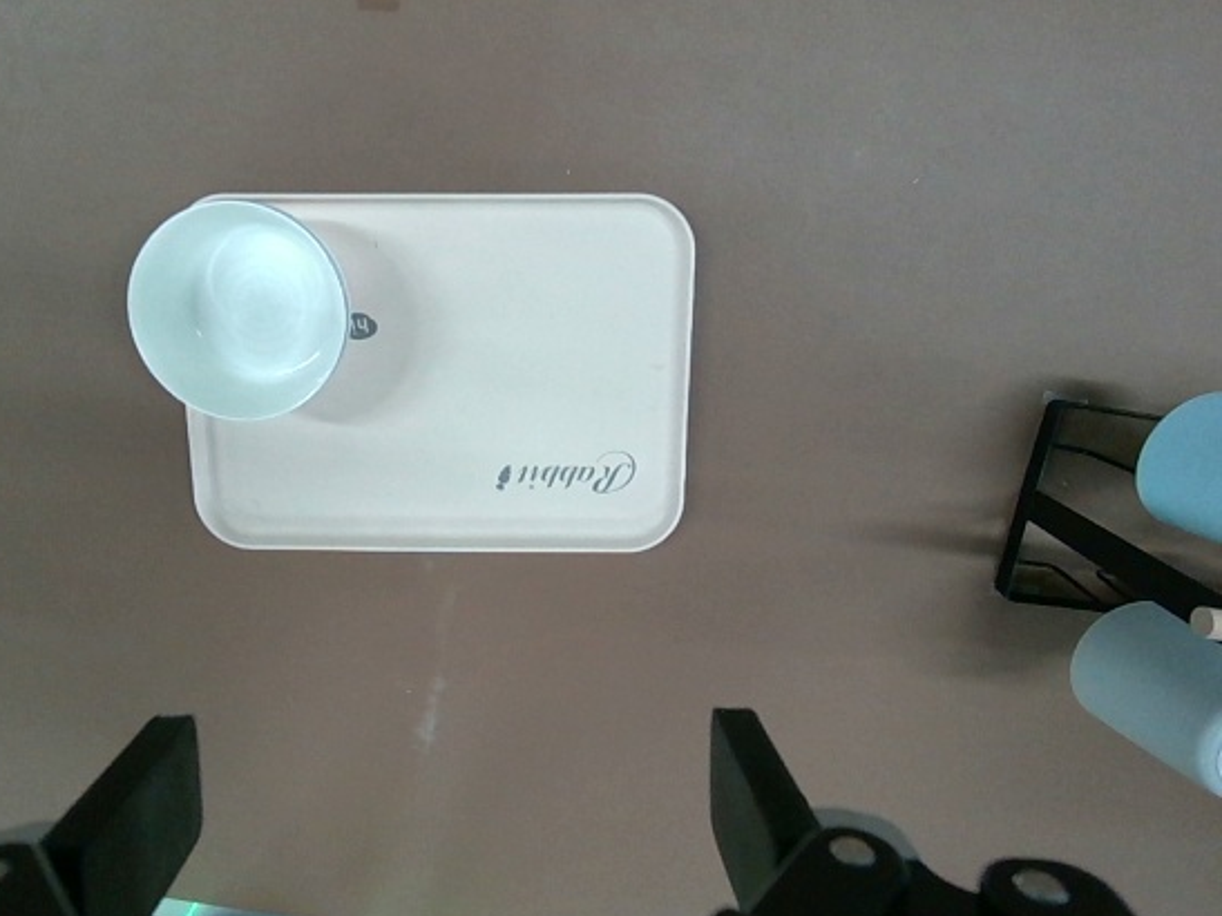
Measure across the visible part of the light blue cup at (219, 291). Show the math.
Real size ≈ 11.9 cm
Edge pixels: (157, 229), (318, 390)
Apparent size = √((318 − 157)² + (390 − 229)²) = 228 px
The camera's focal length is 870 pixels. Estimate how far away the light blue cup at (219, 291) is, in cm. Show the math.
Depth = focal length × real size / apparent size = 870 × 11.9 / 228 = 45.4 cm
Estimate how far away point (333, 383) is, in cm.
52.8
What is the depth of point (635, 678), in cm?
57.3
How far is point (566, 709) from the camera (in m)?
0.579
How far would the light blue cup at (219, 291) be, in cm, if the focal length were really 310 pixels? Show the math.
Depth = focal length × real size / apparent size = 310 × 11.9 / 228 = 16.2 cm
